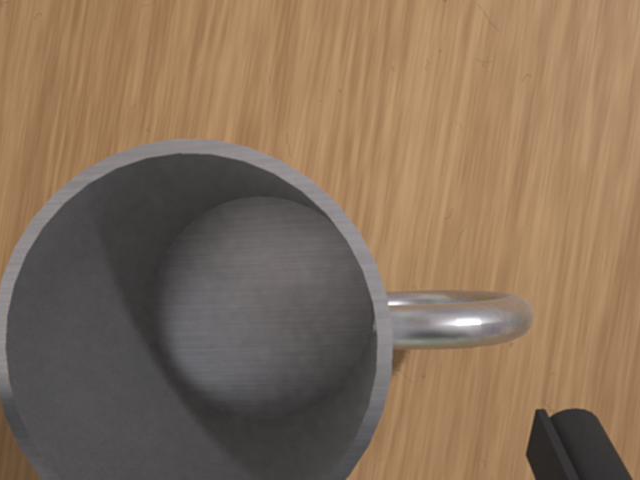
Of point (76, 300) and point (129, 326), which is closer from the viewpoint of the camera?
point (76, 300)

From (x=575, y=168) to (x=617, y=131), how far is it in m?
0.018

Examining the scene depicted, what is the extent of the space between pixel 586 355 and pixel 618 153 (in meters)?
0.069

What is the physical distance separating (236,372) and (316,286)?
0.135 feet

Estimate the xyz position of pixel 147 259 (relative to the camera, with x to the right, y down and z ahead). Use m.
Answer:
(-0.057, 0.006, 0.211)

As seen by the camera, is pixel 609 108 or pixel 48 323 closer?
pixel 48 323

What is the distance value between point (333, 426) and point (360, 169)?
0.311 ft

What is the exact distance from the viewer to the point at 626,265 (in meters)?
0.220

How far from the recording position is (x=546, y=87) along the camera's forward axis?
0.734 feet

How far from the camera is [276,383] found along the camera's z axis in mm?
223

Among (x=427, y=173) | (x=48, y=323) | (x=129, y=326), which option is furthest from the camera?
(x=427, y=173)

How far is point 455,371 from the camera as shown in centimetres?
22.3

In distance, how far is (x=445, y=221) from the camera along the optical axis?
0.738ft

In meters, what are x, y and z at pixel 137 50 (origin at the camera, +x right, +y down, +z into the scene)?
(-0.067, -0.070, 0.234)

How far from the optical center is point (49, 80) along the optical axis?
0.236 m

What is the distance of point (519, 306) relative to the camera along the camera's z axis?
0.489ft

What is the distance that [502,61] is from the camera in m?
0.225
